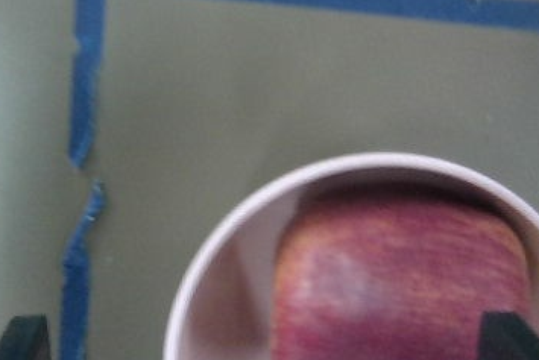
- alignment move for the apple?
1) left: 3.2 centimeters, up: 0.8 centimeters
2) right: 3.2 centimeters, up: 0.8 centimeters
- 2) right: 3.2 centimeters, up: 0.8 centimeters
